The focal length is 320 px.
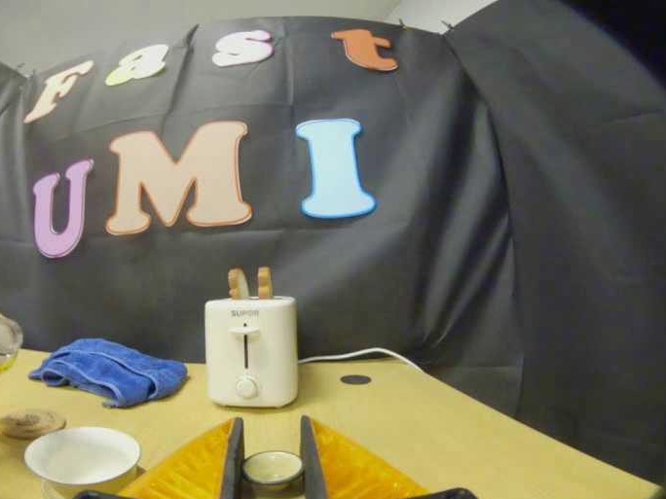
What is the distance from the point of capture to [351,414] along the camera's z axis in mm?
382

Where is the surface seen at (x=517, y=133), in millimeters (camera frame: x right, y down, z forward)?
(521, -378, 709)

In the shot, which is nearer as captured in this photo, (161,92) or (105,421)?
(105,421)

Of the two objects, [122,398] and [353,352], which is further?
[353,352]

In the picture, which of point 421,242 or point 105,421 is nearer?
point 105,421

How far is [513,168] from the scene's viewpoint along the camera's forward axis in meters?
0.732

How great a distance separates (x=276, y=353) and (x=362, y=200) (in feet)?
1.607

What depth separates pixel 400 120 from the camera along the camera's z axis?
0.803 metres

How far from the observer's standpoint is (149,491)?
5.5 cm

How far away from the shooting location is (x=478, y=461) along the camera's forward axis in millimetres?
219

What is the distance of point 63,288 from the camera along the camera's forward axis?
25.66 inches

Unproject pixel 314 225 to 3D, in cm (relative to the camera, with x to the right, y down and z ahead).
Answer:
(-4.2, -6.7, 75.5)

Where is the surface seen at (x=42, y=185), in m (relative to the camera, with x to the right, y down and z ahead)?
(-0.909, -0.294, 0.672)

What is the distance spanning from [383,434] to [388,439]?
0.016 meters

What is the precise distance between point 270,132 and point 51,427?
2.754ft

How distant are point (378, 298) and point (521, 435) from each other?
1.629 ft

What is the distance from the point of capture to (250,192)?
0.744 meters

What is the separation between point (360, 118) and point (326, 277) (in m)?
0.501

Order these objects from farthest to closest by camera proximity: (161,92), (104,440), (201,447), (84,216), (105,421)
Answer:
(161,92), (84,216), (105,421), (104,440), (201,447)

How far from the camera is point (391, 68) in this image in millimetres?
840

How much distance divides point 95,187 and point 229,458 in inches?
36.46

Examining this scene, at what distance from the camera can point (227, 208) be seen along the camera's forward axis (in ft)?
2.396

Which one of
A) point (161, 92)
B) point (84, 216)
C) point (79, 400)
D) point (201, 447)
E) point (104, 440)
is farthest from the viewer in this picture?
point (161, 92)
